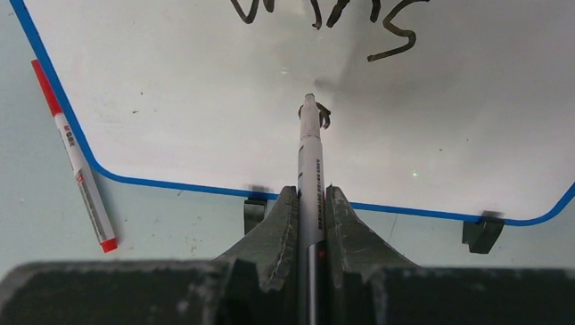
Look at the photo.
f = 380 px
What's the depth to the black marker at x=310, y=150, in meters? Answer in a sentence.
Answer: In this image, the depth of the black marker at x=310, y=150 is roughly 0.153 meters.
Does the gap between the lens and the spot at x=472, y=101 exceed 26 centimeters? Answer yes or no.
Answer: no
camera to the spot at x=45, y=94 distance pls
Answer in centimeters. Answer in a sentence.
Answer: Along the camera's viewing axis, the spot at x=45, y=94 is 27.8 centimeters out.
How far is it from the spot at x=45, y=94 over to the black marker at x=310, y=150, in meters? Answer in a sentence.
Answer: Taking depth into account, the spot at x=45, y=94 and the black marker at x=310, y=150 are 0.222 meters apart.
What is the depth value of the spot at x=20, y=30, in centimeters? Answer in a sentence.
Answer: Measured from the camera, the spot at x=20, y=30 is 28.7 centimeters away.
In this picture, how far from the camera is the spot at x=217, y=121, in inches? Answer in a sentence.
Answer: In camera coordinates, the spot at x=217, y=121 has a depth of 8.4 inches.
